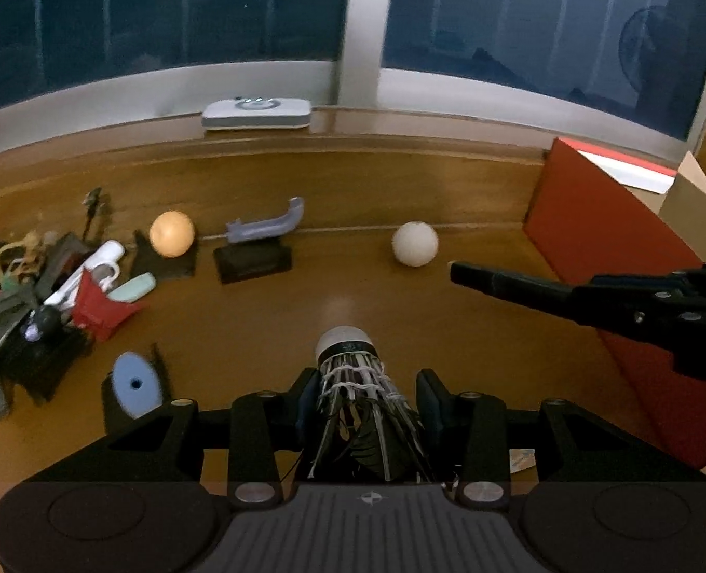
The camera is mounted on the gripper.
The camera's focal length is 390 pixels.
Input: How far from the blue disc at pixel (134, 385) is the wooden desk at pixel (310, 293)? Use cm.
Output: Approx. 15.5 centimetres
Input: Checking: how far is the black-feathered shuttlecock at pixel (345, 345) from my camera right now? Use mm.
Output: Approx. 157 millimetres
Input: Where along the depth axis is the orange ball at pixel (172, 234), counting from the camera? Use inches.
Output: Approx. 11.8 inches
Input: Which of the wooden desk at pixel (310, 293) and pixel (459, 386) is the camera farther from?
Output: The wooden desk at pixel (310, 293)
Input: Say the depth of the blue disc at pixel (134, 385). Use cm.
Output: Approx. 21.6 centimetres
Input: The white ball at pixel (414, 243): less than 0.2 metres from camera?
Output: No
